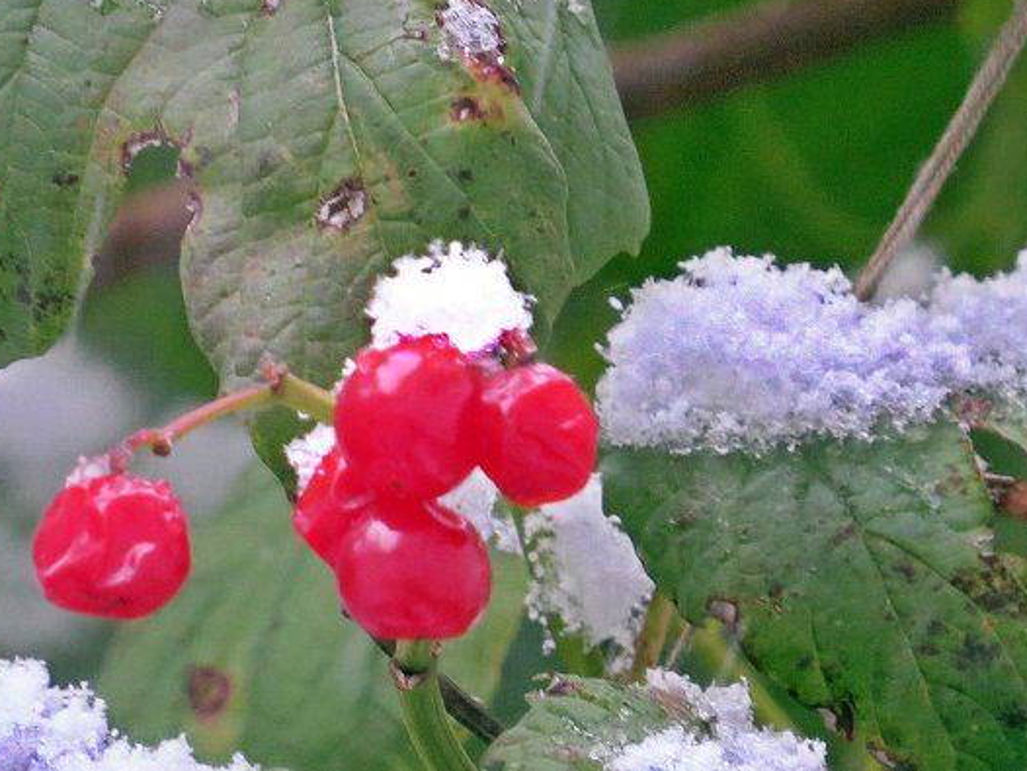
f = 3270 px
how far apart the cluster of red berries at column 356, row 490 and the snow-covered leaf at column 243, row 114
Answer in cm. A rough figure will do. Tell me briefly.
About 3 centimeters apart.
So how far away from us is the cluster of red berries at column 356, row 490 in this picture in cm? A rough figure will do. Tell me briefly.
About 19 centimeters.
What's the straight distance from the spot at pixel column 81, row 4 over to the spot at pixel column 883, row 463 in cm? A rough figure will do. Answer in a sentence.
They're about 6 centimeters apart.
Please give distance of the spot at pixel column 789, row 350 from the spot at pixel column 227, row 235. Answer in cm. A rough figure will do. Tell me briefly.
approx 4 centimeters
The snow-covered leaf at column 243, row 114 is how far from the camera in cm? A rough figure will do. Tell me briefly.
Depth: 21 centimeters.
